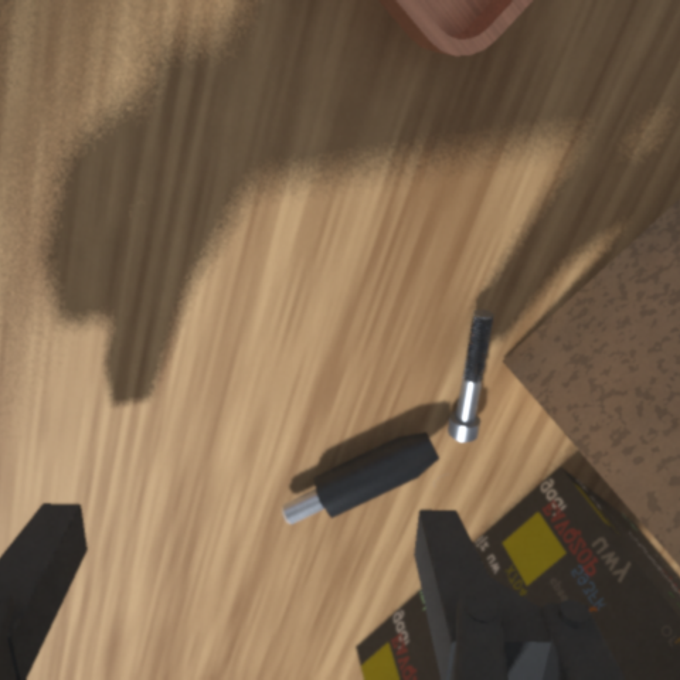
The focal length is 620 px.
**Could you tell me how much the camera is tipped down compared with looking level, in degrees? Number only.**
60

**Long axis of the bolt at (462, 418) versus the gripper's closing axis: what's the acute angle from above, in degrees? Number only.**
90

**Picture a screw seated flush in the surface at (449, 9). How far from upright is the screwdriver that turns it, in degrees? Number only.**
0

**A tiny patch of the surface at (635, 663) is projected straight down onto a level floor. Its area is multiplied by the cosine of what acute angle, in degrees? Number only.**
90

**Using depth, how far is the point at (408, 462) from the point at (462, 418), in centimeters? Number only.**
1.8

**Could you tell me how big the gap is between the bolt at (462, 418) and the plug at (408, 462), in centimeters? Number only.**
0.5

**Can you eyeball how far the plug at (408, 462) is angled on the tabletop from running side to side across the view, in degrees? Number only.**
24

